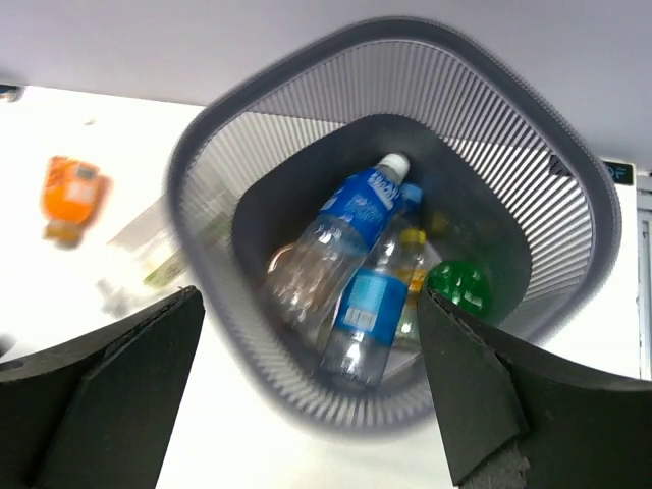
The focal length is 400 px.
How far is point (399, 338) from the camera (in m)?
0.420
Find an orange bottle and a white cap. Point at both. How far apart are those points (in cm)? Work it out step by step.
Orange bottle: at (71, 193), depth ≈ 54.8 cm
White cap: at (397, 162), depth ≈ 41.8 cm
Offset across the image ≈ 42.8 cm
Depth offset = 54.8 - 41.8 = 13.0 cm
Distance = √(offset across the image² + depth offset²) = √(42.8² + 13.0²) = 44.7 cm
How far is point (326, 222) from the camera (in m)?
0.377
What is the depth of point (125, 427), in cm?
9.1
